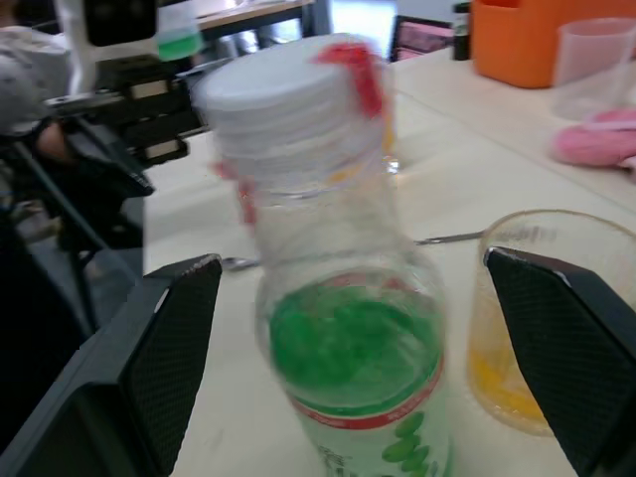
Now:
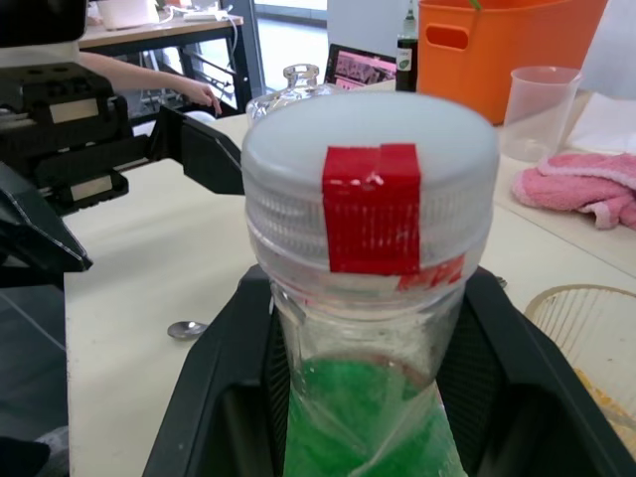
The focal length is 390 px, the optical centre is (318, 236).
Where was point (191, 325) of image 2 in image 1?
[236, 260]
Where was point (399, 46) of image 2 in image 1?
[457, 11]
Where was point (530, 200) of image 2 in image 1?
[565, 156]
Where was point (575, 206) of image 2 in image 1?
[614, 160]
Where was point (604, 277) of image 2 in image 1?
[631, 228]
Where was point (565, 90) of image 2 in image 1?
[619, 41]
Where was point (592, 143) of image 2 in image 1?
out of view
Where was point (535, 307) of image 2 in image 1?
[497, 225]
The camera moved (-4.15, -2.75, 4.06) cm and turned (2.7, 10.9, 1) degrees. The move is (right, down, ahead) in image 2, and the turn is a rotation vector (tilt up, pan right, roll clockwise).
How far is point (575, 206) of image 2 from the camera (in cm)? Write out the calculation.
In image 1: (614, 160)
Lens distortion: small
Corrected for the turn = (614, 160) rotated by (-2.7, -10.9, -1) degrees = (508, 182)
Shift in x = 508 − 575 = -67 px
Pixels from centre = 508 − 318 = 190 px
Depth = (focal length × move right − pixels from centre × move ahead) / shift = (390 × (-4.15) − 190 × 4.06) / (-67) = (-1618.5 − 771.4) / (-67) = -2389.9 / (-67) = 35.7 cm
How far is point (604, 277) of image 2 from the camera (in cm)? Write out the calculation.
In image 1: (631, 228)
Lens distortion: small
Corrected for the turn = (631, 228) rotated by (-2.7, -10.9, -1) degrees = (524, 242)
Shift in x = 524 − 604 = -80 px
Pixels from centre = 524 − 318 = 206 px
Depth = (focal length × move right − pixels from centre × move ahead) / shift = (390 × (-4.15) − 206 × 4.06) / (-80) = (-1618.5 − 836.36) / (-80) = -2454.86 / (-80) = 30.7 cm
